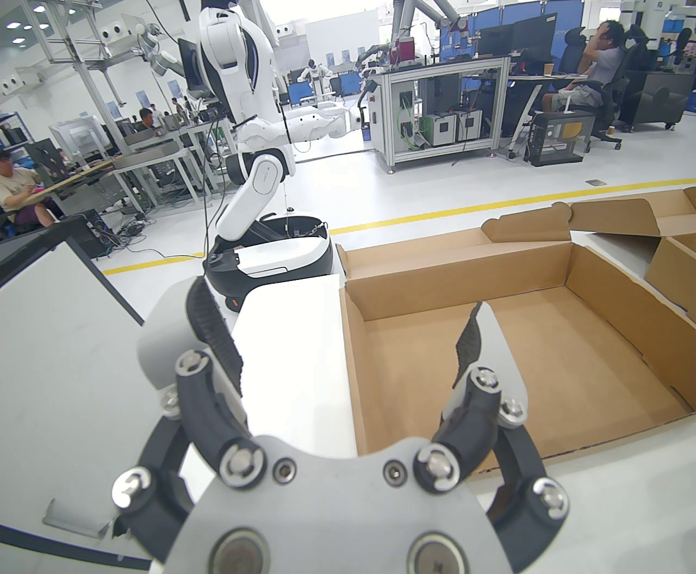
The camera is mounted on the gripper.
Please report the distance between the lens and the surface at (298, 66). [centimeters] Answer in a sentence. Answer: From the viewpoint of this photo, the surface at (298, 66) is 417.2 cm away.
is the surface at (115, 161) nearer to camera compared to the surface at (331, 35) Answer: yep
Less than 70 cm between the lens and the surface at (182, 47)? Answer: nope
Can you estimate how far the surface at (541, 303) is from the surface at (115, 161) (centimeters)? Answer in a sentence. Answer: The surface at (541, 303) lies at a distance from the surface at (115, 161) of about 421.0 cm.
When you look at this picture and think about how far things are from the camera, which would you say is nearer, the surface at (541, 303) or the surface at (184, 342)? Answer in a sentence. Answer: Of the surface at (541, 303) and the surface at (184, 342), the one in front from the camera's view is the surface at (184, 342).
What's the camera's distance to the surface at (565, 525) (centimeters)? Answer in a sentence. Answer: Judging by eye, the surface at (565, 525) is 17.4 cm from the camera.
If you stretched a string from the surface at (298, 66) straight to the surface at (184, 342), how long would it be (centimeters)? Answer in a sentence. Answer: The actual distance between the surface at (298, 66) and the surface at (184, 342) is close to 558.2 cm.
